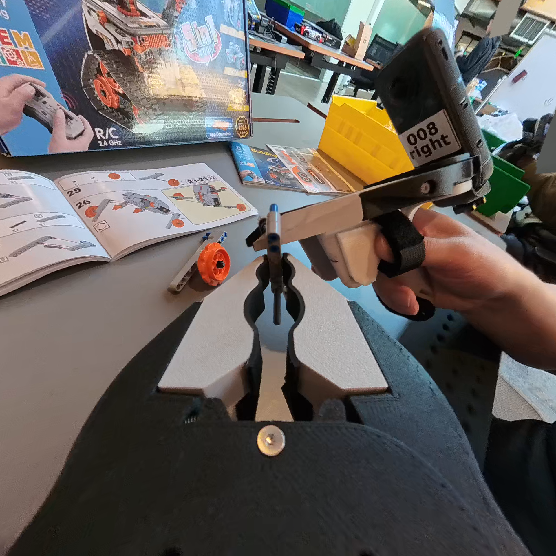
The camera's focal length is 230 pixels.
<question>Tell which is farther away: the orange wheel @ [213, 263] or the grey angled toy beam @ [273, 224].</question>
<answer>The orange wheel.</answer>
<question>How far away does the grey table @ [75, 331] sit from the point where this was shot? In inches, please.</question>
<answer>6.6 in.</answer>
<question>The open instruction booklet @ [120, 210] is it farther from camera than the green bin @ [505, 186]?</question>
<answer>No.</answer>
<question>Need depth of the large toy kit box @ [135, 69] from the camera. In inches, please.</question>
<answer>10.2 in.</answer>
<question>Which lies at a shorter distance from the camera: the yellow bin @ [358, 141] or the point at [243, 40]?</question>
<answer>The point at [243, 40].</answer>
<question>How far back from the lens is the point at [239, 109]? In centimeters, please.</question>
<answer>37.4 cm.</answer>
